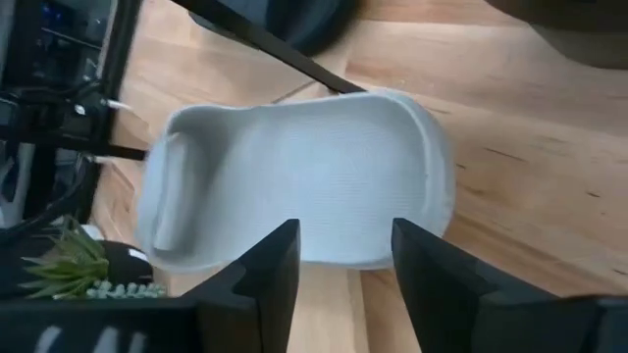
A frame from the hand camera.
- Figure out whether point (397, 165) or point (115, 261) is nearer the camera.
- point (397, 165)
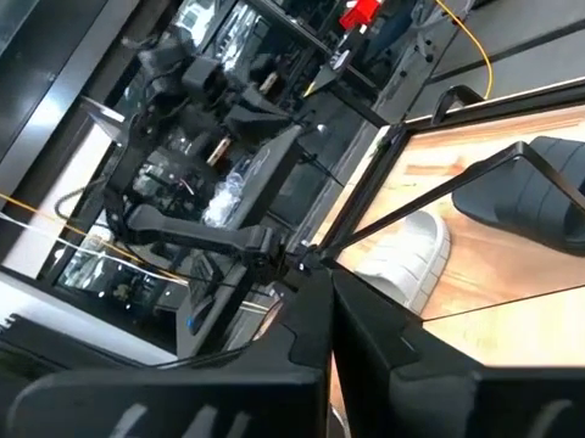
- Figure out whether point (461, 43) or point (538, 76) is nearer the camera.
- point (538, 76)
